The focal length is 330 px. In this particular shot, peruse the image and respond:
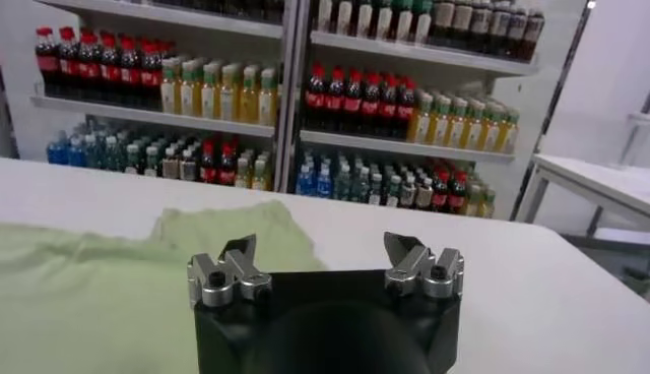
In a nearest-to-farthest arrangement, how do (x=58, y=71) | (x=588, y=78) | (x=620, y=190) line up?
1. (x=620, y=190)
2. (x=58, y=71)
3. (x=588, y=78)

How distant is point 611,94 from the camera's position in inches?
70.21

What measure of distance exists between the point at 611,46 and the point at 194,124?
6.825ft

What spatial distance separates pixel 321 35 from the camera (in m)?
1.160

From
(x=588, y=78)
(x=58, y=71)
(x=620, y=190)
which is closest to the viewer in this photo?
(x=620, y=190)

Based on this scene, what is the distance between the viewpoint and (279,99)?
3.877 feet

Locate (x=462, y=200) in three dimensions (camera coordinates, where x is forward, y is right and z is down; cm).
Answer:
(135.2, 54.5, 5.0)

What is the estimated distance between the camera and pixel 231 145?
1.366 meters

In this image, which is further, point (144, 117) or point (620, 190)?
point (144, 117)

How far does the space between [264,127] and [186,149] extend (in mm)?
383

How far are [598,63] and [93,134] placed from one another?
2450 millimetres

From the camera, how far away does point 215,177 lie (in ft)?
4.405

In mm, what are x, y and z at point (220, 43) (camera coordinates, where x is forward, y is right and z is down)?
(1428, -465, -625)

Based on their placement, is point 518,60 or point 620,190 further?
point 518,60

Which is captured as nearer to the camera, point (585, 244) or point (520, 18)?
point (520, 18)

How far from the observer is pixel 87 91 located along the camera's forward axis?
122.4 centimetres

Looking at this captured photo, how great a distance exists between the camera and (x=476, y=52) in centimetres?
125.4

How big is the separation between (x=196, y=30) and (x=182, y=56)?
14.7 centimetres

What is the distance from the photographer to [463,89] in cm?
156.0

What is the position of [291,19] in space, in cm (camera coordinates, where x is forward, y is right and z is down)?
(109.7, -12.2, -55.8)

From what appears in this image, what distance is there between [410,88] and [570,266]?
0.942 metres

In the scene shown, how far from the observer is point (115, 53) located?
3.866 ft

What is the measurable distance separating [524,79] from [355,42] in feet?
2.363
